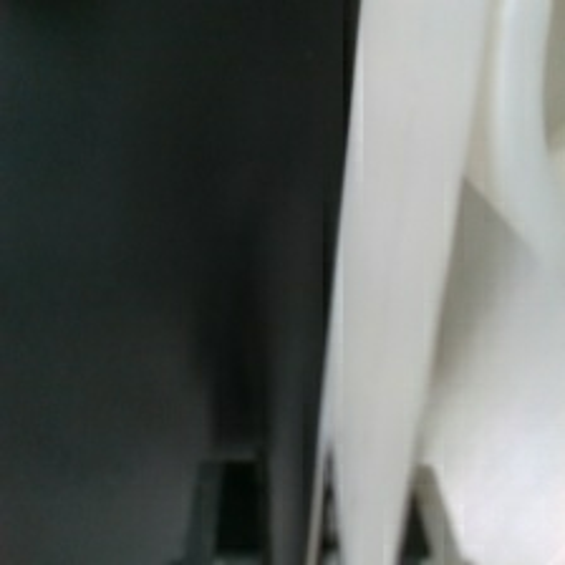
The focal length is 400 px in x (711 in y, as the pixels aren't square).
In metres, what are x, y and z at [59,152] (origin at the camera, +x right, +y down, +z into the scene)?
(-0.048, -0.015, 0.085)

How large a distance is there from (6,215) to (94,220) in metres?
0.019

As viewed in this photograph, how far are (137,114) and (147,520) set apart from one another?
5.7 cm

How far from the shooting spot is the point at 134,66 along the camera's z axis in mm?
82

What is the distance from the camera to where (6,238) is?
3.48 inches

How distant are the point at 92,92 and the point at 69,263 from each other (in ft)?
0.077

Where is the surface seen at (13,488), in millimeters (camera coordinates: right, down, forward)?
(-67, 29, 98)

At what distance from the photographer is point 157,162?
85 millimetres

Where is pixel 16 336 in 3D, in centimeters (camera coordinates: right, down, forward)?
(-6.3, 0.8, 9.4)

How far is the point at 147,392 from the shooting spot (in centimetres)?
9.5

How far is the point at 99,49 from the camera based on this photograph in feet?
0.265

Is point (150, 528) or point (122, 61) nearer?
point (122, 61)

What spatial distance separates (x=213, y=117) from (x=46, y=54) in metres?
0.034

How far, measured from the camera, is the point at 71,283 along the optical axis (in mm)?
92

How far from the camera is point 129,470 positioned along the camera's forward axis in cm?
9.9

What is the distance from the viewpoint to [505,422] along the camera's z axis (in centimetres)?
10.0

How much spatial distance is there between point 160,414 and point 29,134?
0.145 ft

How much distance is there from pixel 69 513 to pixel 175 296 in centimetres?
4.4

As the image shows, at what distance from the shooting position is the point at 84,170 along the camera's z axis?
8.6cm
